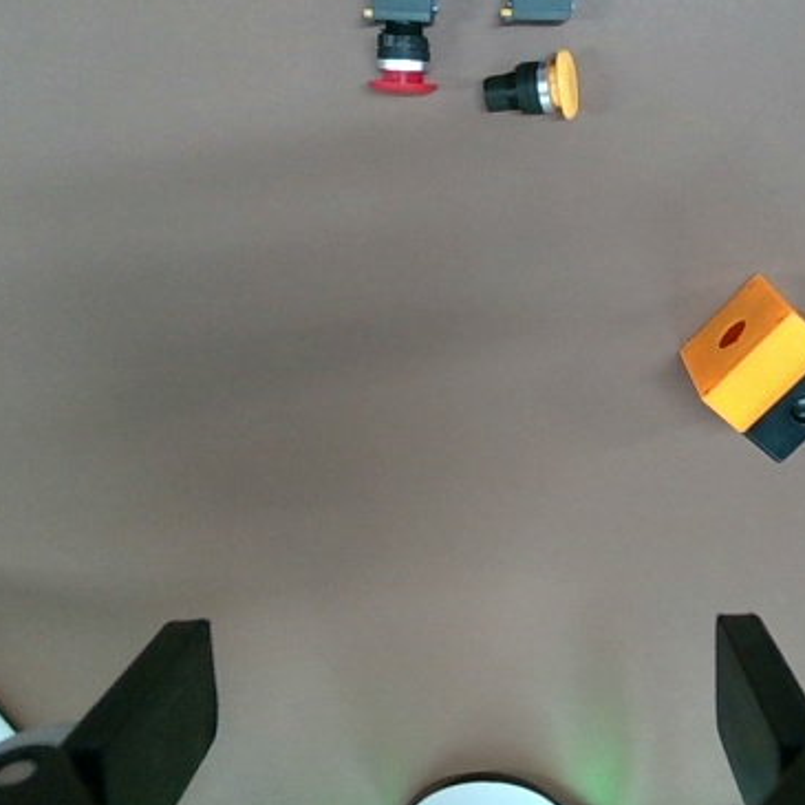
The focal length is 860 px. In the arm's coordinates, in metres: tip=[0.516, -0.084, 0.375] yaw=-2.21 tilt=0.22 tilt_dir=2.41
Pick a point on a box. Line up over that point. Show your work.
Box: at (768, 367)
Where the gripper would land: (509, 214)
Error right in the picture ≈ 0.146 m
Error up in the picture ≈ -0.072 m
Picture right, in the arm's axes = (cos(yaw), sin(yaw)) = (cos(-2.21), sin(-2.21)) = (-0.597, -0.803)
Picture up, in the arm's axes = (-sin(yaw), cos(yaw)) = (0.803, -0.597)
Move = error right · picture right + error up · picture up = 0.146 · (-0.597, -0.803) + (-0.072) · (0.803, -0.597) = (-0.145, -0.074) m
New position = tip + move = (0.516, -0.084) + (-0.145, -0.074) = (0.371, -0.158) m
Distance to move = √((-0.145)² + (-0.074)²) = 0.163 m
Lined up before the move (within 0.02 m)? 0.163 ≥ 0.02, so no
